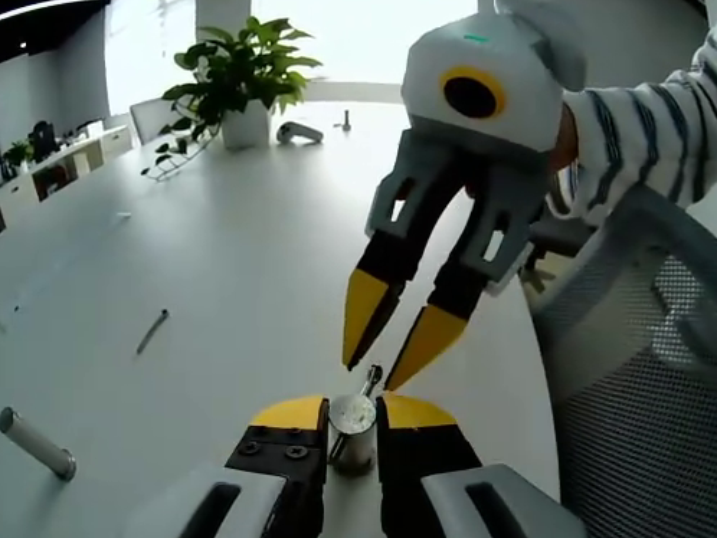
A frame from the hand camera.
Which one's nearer, the upright metal pin @ (350, 433) or the spot at (390, 22)? -> upright metal pin @ (350, 433)
Nearer to camera: the spot at (275, 289), or the spot at (596, 143)? -> spot at (596, 143)
If I'm looking through this camera, how far away is the spot at (418, 338)? (in millimetres) Leave out the unit. -> 134
the spot at (514, 427) further than 100 mm from cam -> yes
